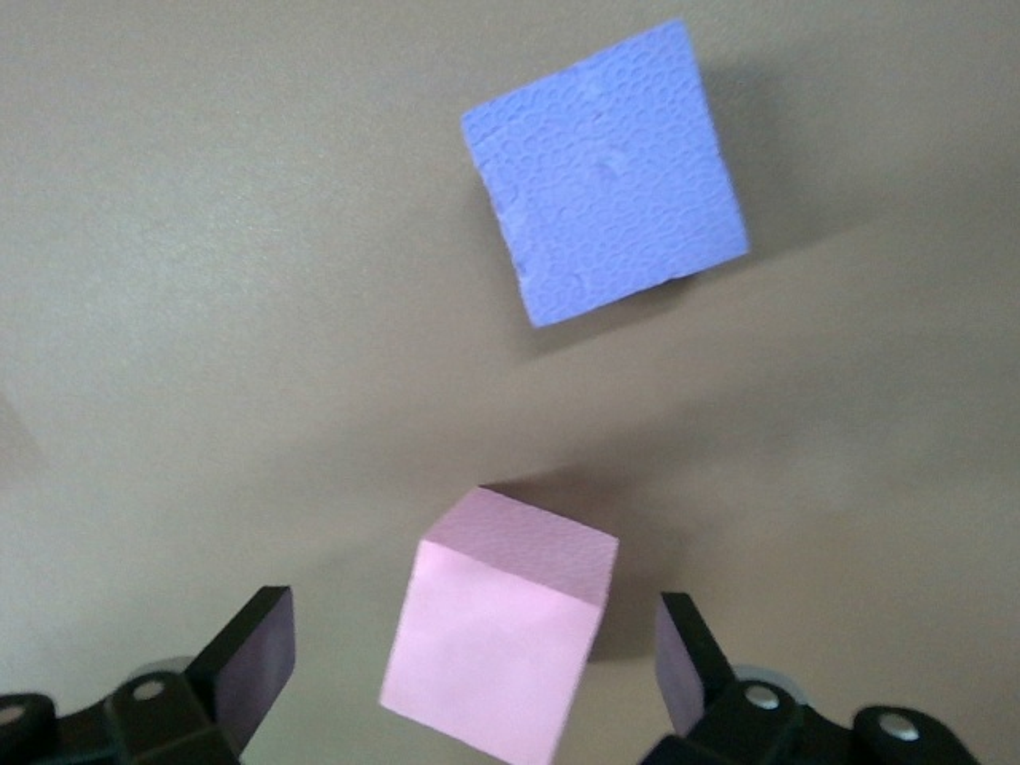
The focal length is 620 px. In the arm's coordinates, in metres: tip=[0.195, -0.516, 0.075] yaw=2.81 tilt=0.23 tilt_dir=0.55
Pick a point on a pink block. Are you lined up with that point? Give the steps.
Pink block: pixel (504, 636)
Spot straight below the gripper: (492, 574)
Offset right in the picture: about 0.004 m
Offset up in the picture: about -0.018 m
Picture right, in the arm's axes = (cos(yaw), sin(yaw)) = (cos(2.81), sin(2.81)) = (-0.946, 0.326)
Picture up, in the arm's axes = (-sin(yaw), cos(yaw)) = (-0.326, -0.946)
Move = offset right * picture right + offset up * picture up = 0.004 * (-0.946, 0.326) + (-0.018) * (-0.326, -0.946) = (0.002, 0.018) m
New position = tip + move = (0.195, -0.516) + (0.002, 0.018) = (0.197, -0.498) m
Length of the move = sqrt(0.002^2 + 0.018^2) = 0.018 m
Lined up (within 0.02 m)? 0.018 < 0.02, so yes
